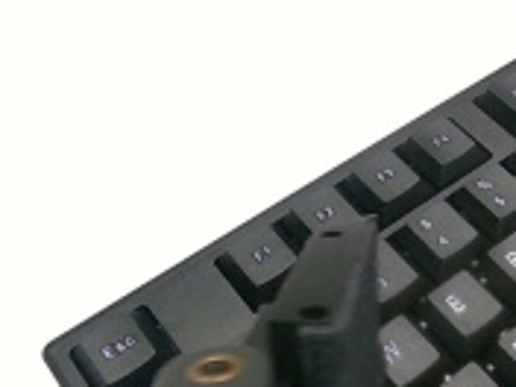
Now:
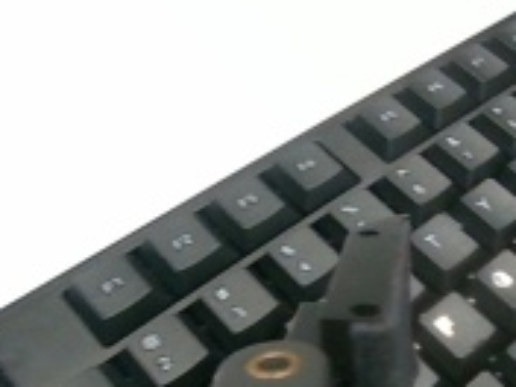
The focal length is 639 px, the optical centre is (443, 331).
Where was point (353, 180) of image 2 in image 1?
[485, 156]
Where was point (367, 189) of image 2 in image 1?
[499, 164]
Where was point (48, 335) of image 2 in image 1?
[205, 300]
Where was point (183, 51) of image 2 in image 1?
[309, 28]
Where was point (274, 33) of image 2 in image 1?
[395, 10]
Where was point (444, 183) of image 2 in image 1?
out of view
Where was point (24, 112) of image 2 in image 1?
[166, 89]
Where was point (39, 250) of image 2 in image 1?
[185, 220]
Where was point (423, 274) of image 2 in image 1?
out of view
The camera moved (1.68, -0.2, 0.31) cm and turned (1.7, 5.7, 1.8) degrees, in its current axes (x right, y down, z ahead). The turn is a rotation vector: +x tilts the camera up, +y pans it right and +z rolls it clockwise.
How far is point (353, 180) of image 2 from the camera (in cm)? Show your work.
In image 1: (485, 156)
Lens distortion: small
With the camera's turn undone = (485, 156) rotated by (-1.7, -5.7, -1.8) degrees = (416, 176)
Shift in x = 416 - 353 = 63 px
Pixels from centre = 416 - 443 = -27 px
Depth = (focal length · move right - pixels from centre · move ahead) / shift = (639 · 1.68 - (-27) · 0.31) / 63 = (1073.52 - (-8.37)) / 63 = 1081.89 / 63 = 17.2 cm
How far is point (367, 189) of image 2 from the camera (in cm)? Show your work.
In image 1: (499, 164)
Lens distortion: small
With the camera's turn undone = (499, 164) rotated by (-1.7, -5.7, -1.8) degrees = (430, 184)
Shift in x = 430 - 367 = 63 px
Pixels from centre = 430 - 443 = -13 px
Depth = (focal length · move right - pixels from centre · move ahead) / shift = (639 · 1.68 - (-13) · 0.31) / 63 = (1073.52 - (-4.03)) / 63 = 1077.55 / 63 = 17.1 cm
